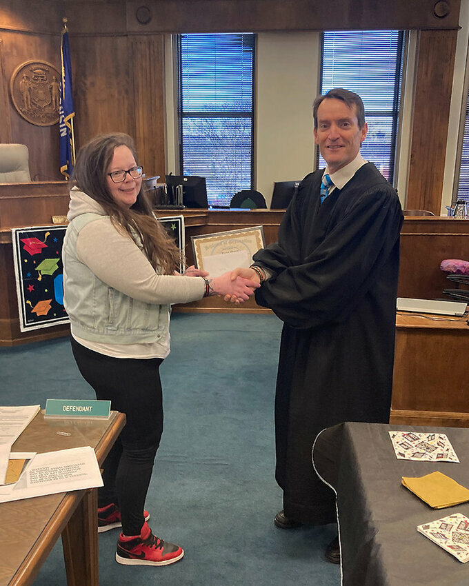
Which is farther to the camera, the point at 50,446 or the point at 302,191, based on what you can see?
the point at 302,191

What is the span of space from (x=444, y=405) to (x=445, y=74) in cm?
485

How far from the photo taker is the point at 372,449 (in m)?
1.35

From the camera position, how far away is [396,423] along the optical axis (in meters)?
2.80

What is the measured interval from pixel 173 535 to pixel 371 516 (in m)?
1.23

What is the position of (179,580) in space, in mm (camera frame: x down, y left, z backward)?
(1000, 190, -1854)

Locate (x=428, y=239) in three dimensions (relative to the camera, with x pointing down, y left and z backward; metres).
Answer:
(-0.44, -1.58, -4.35)

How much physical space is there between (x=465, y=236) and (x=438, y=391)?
2033mm

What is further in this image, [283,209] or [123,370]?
[283,209]

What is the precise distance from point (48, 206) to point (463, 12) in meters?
5.23

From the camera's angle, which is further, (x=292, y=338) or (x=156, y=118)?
(x=156, y=118)

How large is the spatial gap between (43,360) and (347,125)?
10.2ft

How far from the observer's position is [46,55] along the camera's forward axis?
6.27m

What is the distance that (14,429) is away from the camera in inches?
52.9

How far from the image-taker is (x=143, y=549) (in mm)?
1912

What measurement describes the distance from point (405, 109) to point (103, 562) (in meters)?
6.37

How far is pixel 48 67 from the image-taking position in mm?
6266

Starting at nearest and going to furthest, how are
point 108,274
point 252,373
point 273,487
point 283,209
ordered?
point 108,274
point 273,487
point 252,373
point 283,209

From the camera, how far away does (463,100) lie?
21.5ft

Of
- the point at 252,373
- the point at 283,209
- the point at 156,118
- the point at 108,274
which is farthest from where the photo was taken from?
the point at 156,118

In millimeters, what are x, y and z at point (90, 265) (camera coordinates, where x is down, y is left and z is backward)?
(-80, 423, -1568)

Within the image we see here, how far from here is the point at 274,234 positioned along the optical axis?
17.5 ft

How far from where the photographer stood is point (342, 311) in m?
1.78
